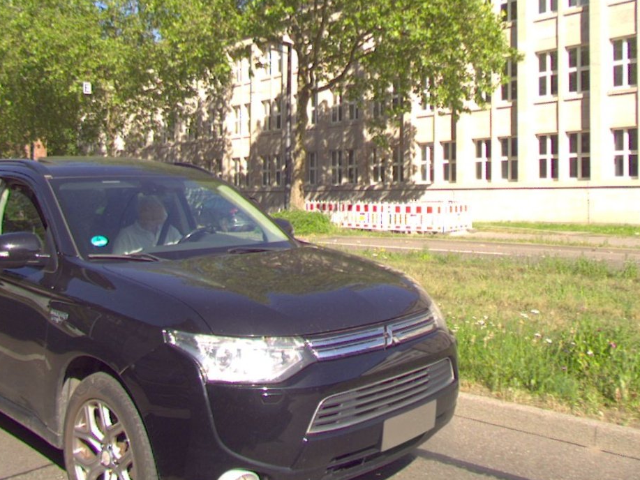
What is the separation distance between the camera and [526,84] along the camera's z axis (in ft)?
99.0

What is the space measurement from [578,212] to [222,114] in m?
26.6

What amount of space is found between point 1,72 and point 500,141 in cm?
2636

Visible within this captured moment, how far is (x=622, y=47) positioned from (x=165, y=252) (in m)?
27.4

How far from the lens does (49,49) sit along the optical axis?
32.1m

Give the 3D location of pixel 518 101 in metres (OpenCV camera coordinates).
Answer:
(10.18, -6.96, 35.80)

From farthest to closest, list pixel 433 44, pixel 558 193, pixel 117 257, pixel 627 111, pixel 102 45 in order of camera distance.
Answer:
pixel 102 45 > pixel 558 193 > pixel 627 111 > pixel 433 44 > pixel 117 257

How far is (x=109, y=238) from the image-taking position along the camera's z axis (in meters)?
5.34

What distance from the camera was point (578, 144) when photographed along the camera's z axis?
2896 cm

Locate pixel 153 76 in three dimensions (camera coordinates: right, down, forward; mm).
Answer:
(-8724, -8334, 35647)

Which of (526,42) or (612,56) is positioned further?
(526,42)

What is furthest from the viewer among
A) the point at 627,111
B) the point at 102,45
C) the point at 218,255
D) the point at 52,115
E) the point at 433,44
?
the point at 52,115

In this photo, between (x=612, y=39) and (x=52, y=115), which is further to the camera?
(x=52, y=115)

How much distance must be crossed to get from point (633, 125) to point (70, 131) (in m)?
33.7

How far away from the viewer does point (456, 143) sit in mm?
33014

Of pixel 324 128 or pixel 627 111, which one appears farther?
pixel 324 128

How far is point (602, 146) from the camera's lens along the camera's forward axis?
91.3 ft

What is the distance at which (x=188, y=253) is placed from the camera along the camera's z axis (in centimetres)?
448

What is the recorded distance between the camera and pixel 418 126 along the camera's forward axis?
3504 centimetres

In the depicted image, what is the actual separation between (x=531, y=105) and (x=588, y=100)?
95.4 inches

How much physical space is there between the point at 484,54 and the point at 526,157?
33.8 ft

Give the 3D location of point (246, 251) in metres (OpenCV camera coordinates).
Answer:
(-0.49, 0.07, 4.61)

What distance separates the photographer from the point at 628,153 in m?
27.5
